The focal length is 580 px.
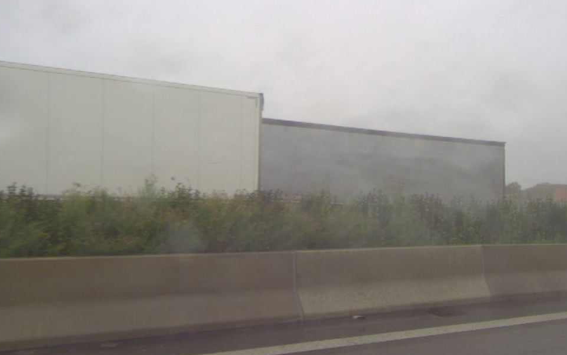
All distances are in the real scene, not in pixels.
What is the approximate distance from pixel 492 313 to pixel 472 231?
230cm

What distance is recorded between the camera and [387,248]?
27.0 ft

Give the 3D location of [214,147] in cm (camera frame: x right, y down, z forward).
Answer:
(-178, -74, 1500)

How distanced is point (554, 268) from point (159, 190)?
8832 mm

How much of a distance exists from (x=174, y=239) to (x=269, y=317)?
4.78 feet

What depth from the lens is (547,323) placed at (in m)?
7.38

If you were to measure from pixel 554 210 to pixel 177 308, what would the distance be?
311 inches

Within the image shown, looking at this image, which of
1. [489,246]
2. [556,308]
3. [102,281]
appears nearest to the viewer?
[102,281]

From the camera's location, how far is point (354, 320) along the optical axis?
7731 millimetres

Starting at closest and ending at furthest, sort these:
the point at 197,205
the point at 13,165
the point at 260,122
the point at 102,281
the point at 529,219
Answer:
the point at 102,281 < the point at 197,205 < the point at 529,219 < the point at 13,165 < the point at 260,122

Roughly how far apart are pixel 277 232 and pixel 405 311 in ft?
7.13

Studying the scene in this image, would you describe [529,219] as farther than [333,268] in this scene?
Yes

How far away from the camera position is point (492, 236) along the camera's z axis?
9.92 m

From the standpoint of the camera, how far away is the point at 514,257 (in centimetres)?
948

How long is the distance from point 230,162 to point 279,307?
8.53 metres

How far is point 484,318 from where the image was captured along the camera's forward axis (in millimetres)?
7286

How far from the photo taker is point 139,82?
13984 millimetres

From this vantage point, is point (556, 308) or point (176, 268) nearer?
point (176, 268)

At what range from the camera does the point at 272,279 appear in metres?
7.11

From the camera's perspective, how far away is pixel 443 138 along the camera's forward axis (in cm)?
2511

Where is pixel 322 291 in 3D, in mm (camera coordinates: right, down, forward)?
(500, 1412, 7462)

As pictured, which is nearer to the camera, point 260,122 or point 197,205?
point 197,205

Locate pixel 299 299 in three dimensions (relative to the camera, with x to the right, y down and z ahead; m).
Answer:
(0.19, 1.49, 7.27)
